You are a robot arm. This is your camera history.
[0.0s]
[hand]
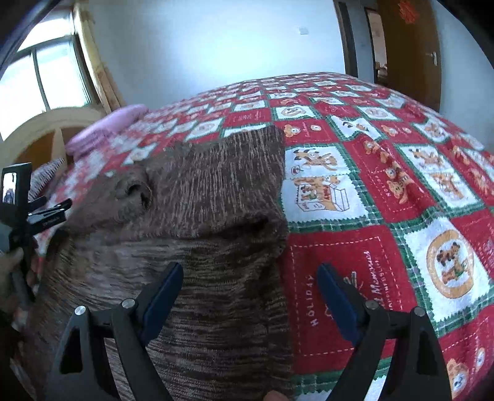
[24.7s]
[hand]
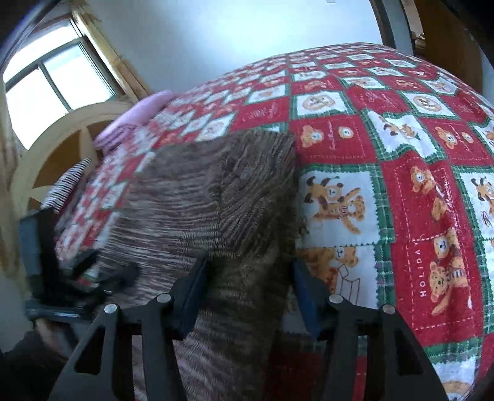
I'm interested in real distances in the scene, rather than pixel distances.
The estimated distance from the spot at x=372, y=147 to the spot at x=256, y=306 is 17.1 centimeters.
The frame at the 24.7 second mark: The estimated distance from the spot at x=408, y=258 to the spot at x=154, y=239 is 19.1 centimeters.
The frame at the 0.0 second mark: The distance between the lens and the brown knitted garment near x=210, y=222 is 15.5 centimeters.
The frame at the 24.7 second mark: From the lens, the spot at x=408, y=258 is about 8.3 centimeters away.
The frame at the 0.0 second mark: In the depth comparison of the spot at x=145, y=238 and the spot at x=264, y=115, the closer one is the spot at x=145, y=238.
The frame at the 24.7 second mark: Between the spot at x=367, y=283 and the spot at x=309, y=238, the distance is 5.1 centimeters.
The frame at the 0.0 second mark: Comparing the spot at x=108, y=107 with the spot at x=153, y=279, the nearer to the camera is the spot at x=153, y=279.
